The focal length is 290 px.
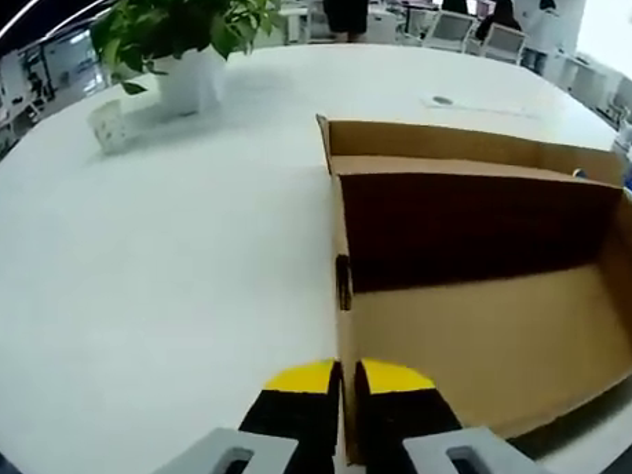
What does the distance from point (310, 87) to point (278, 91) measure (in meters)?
0.06

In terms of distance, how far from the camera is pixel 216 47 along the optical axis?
1.098ft

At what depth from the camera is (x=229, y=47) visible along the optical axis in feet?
1.12

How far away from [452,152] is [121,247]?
383 mm

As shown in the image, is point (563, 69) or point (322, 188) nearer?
point (322, 188)

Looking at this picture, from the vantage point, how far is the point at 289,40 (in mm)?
2716

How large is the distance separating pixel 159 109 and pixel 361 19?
100.01 inches

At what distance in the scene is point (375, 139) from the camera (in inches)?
11.41

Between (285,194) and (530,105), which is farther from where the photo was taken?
(530,105)

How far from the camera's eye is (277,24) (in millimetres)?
448

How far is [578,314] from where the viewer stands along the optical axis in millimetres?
161

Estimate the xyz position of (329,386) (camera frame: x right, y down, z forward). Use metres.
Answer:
(0.004, 0.051, 0.090)

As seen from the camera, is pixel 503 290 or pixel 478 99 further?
pixel 478 99

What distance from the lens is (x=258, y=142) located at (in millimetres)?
383

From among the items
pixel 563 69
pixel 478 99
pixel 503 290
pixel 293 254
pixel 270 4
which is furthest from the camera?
pixel 563 69

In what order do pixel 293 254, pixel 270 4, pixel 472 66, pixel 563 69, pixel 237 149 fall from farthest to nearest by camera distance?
pixel 563 69
pixel 472 66
pixel 270 4
pixel 237 149
pixel 293 254

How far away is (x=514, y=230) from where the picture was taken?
0.19 m

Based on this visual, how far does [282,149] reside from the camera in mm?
367

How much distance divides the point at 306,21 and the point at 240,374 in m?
3.26

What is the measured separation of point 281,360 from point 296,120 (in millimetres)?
355

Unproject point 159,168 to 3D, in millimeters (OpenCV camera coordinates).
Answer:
(-226, -94, 364)

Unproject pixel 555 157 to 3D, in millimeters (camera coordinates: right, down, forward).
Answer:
(287, -97, 254)

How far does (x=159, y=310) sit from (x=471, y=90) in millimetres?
714
